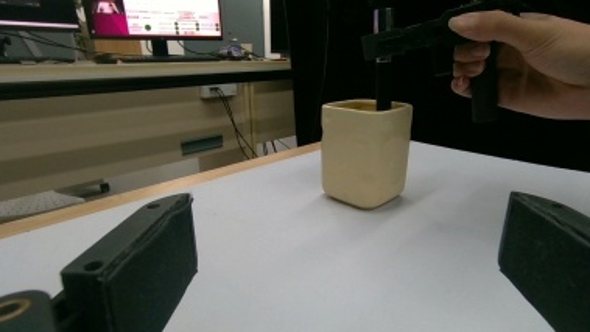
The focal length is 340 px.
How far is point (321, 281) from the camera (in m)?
0.261
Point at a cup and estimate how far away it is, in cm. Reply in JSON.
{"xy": [366, 137], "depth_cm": 34.4}
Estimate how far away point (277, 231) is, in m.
0.334
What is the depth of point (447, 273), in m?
0.270
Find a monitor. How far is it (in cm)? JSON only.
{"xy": [158, 21], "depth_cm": 158.9}
